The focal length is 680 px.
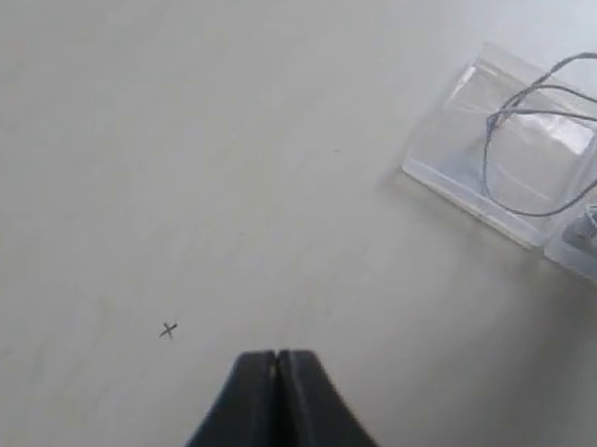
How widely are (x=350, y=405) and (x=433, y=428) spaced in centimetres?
4.2

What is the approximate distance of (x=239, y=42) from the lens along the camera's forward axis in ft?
1.44

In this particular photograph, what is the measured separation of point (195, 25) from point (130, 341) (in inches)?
8.31

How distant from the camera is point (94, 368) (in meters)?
0.34

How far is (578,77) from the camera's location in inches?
18.25

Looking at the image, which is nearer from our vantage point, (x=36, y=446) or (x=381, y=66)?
(x=36, y=446)

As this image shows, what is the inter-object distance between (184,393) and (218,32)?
231 millimetres

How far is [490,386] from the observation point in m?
0.36

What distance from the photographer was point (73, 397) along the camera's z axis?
0.33 metres

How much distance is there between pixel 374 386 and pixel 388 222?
0.313 feet

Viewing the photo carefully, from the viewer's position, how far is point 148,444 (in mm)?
325

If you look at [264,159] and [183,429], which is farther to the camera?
[264,159]

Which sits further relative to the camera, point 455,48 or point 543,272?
point 455,48

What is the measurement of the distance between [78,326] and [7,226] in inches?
2.74

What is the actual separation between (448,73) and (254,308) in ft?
0.68

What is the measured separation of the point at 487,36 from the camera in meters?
0.47

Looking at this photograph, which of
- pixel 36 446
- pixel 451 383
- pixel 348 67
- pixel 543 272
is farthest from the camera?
pixel 348 67

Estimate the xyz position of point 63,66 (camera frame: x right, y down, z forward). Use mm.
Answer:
(-143, -96, 412)

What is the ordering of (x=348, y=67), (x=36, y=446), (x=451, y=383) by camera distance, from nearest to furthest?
1. (x=36, y=446)
2. (x=451, y=383)
3. (x=348, y=67)

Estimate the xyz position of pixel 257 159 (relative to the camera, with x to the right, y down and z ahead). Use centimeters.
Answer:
(-2.4, -3.8, 40.2)

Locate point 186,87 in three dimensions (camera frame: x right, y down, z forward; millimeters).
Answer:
(-69, -84, 417)

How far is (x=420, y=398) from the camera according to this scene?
13.89 inches

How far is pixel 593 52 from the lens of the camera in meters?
0.47
